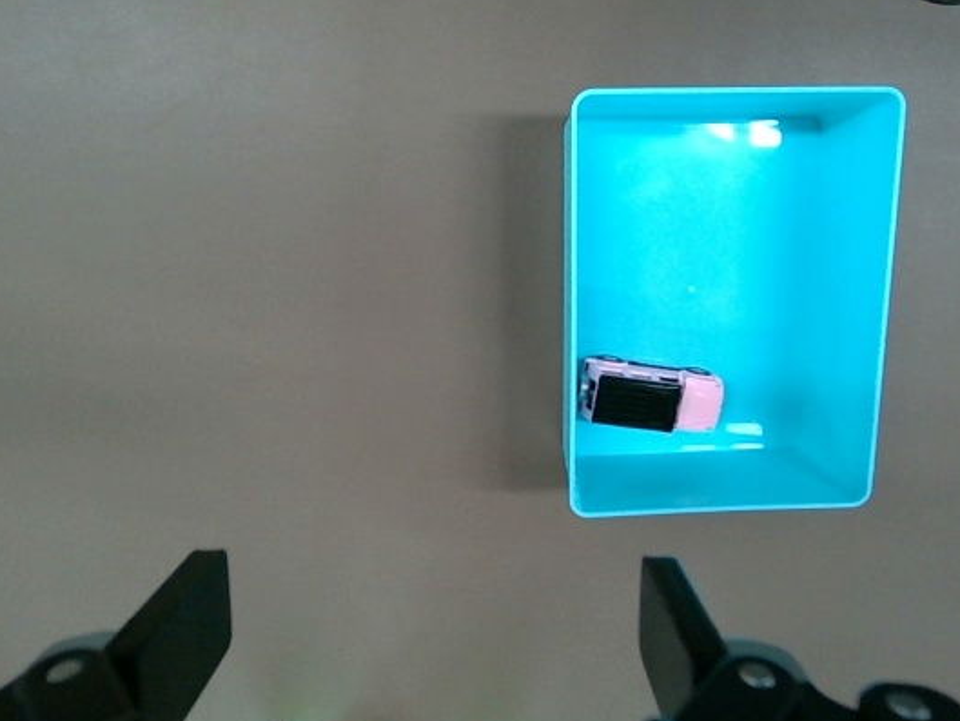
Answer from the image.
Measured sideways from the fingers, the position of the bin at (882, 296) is 29.3 cm right.
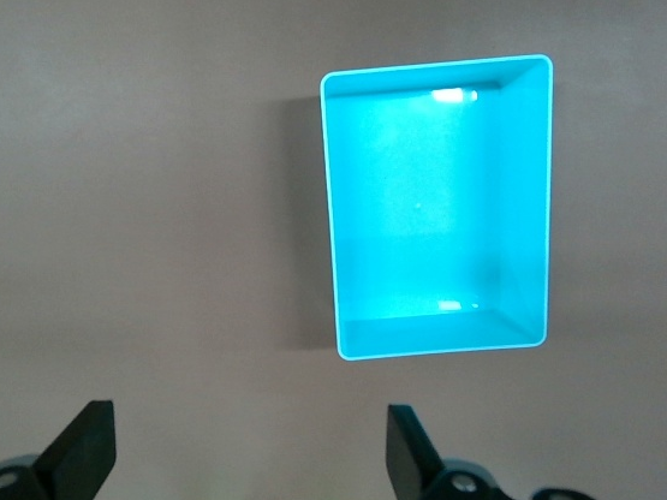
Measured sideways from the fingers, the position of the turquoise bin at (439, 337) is 19.7 cm right.
